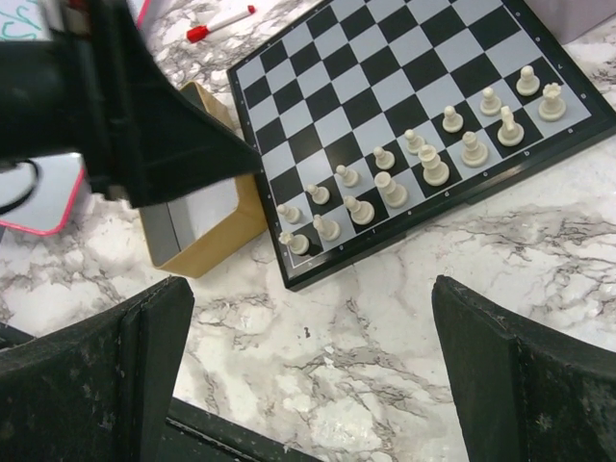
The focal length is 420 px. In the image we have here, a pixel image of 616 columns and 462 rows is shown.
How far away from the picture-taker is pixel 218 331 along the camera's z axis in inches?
16.14

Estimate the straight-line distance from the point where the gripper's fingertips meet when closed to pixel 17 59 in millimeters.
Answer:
170

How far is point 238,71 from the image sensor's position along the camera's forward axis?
48.2cm

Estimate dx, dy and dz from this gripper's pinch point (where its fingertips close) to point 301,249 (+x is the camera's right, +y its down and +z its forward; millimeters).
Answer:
(-6, -3, 214)

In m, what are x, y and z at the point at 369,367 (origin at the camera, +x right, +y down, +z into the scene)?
(0.048, 0.107, 0.326)

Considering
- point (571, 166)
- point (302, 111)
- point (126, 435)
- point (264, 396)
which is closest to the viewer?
point (126, 435)

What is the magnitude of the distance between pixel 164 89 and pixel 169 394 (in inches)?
6.00

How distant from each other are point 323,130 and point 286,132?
0.043 meters

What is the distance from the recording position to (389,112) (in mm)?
364

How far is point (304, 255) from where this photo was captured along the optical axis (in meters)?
0.366

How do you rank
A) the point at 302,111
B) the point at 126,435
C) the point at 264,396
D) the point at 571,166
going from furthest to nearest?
the point at 302,111 > the point at 264,396 > the point at 571,166 > the point at 126,435

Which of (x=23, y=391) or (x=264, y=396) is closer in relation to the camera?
(x=23, y=391)

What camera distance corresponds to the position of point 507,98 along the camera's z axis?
315 millimetres

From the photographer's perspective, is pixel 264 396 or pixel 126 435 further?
pixel 264 396

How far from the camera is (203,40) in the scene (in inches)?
22.15

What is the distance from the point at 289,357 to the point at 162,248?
0.586 feet

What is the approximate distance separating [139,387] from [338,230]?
0.844 ft

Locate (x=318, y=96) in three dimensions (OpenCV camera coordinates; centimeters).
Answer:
(1.0, -13.2, 41.1)

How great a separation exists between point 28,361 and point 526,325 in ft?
0.338

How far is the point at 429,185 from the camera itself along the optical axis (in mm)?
327

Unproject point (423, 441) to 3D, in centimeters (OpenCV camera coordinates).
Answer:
(8.2, 15.0, 29.1)

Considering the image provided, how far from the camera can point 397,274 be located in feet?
1.104

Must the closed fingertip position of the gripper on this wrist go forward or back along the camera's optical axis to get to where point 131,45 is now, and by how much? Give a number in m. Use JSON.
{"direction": "forward", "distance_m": 0.047}

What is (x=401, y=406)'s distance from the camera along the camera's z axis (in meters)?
0.305

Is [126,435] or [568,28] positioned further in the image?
[568,28]

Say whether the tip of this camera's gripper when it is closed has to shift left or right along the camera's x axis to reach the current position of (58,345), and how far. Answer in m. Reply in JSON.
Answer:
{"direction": "left", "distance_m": 0.053}

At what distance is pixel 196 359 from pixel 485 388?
1.176 ft
